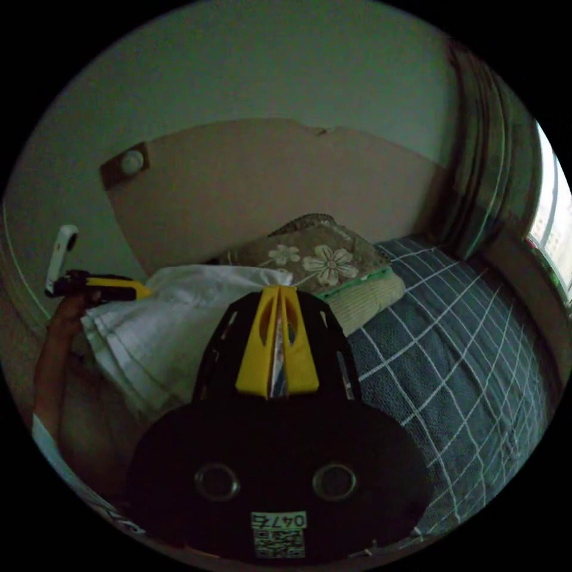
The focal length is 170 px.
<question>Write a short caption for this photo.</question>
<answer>Gripper handling white fabric on a bed</answer>
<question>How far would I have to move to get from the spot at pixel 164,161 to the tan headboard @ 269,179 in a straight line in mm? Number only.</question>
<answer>415</answer>
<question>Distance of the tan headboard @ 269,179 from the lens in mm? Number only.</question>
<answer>585</answer>
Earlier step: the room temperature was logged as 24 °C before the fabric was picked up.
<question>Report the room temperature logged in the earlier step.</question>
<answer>24 °C</answer>
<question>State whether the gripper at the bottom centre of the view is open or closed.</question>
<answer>The gripper's yellow jaws are closed or very nearly closed.</answer>
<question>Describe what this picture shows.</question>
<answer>A fisheye view over a bed with a dark checked cover shows a black and yellow gripper in front of white fabric and a folded floral item, with a second gripper held at the left.</answer>
